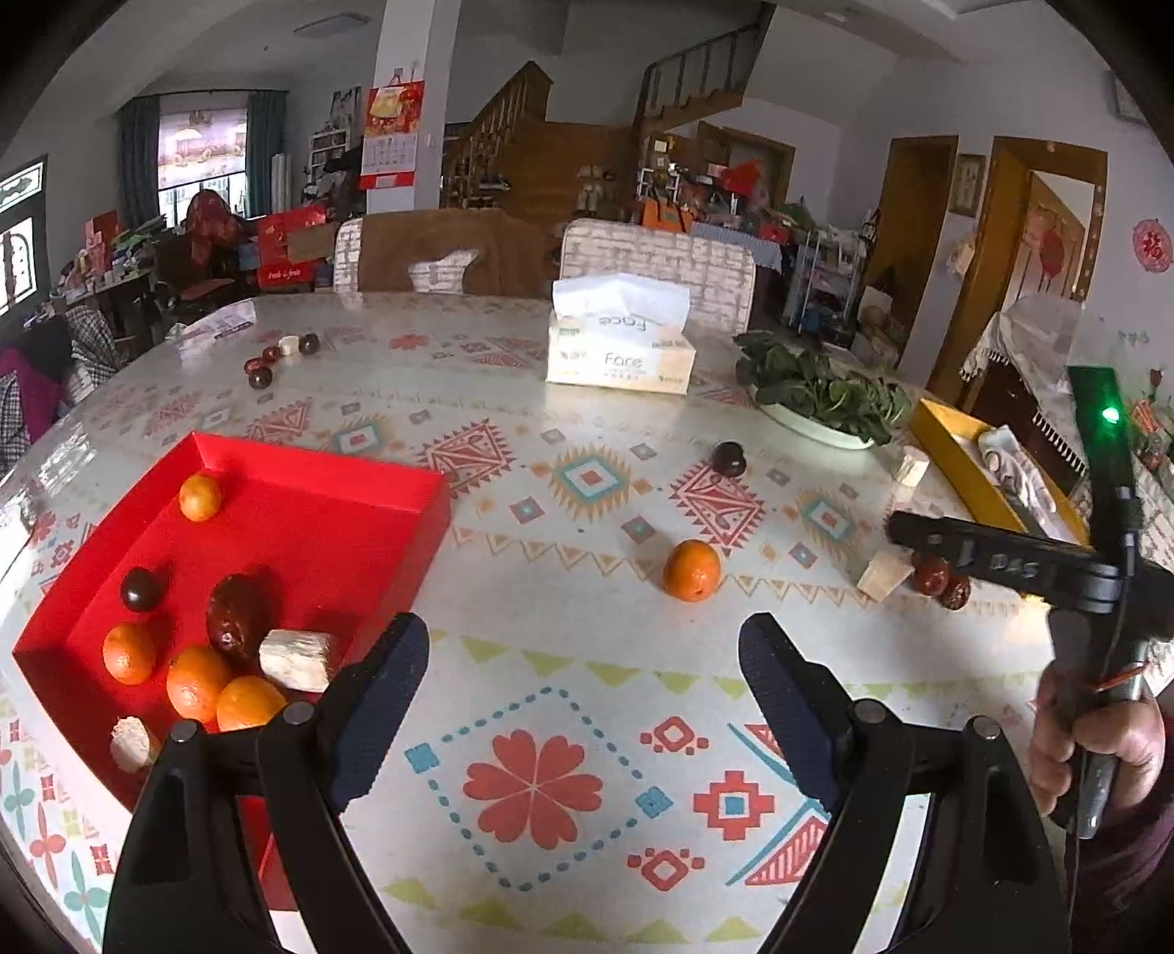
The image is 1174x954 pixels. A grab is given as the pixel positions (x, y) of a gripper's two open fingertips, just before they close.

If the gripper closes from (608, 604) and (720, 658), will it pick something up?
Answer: No

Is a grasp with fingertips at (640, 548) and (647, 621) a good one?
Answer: No

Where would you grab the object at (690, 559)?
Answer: [[643, 569], [728, 604]]

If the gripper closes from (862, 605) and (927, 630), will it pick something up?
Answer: No

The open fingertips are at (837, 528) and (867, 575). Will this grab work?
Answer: No

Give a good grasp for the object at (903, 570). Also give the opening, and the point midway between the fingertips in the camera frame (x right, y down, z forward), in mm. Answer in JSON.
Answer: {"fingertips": [[862, 561], [892, 614]], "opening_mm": 45, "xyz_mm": [186, 59, 240]}

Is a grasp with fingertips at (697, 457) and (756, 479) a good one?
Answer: Yes

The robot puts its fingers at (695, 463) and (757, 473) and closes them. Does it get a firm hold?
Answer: Yes

